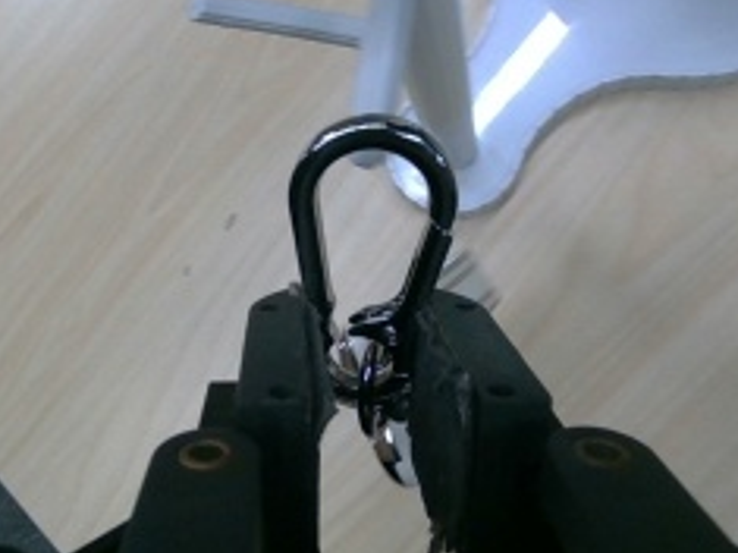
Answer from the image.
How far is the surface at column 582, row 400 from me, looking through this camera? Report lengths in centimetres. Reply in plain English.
From the viewpoint of this photo, the surface at column 582, row 400 is 29.9 centimetres away.
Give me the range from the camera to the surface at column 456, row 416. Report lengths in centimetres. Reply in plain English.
The surface at column 456, row 416 lies at roughly 8.2 centimetres from the camera.
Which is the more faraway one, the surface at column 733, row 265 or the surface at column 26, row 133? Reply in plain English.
When the surface at column 733, row 265 and the surface at column 26, row 133 are compared by camera distance, the farther is the surface at column 26, row 133.
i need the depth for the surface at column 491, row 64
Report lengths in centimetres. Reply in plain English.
The distance from the camera to the surface at column 491, row 64 comes out to 30.3 centimetres.
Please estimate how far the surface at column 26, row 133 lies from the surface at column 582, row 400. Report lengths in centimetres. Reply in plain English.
A string stretched from the surface at column 26, row 133 to the surface at column 582, row 400 would measure 31.3 centimetres.
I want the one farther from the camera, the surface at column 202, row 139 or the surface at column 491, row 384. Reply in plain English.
Of the surface at column 202, row 139 and the surface at column 491, row 384, the more distant from the viewpoint is the surface at column 202, row 139.
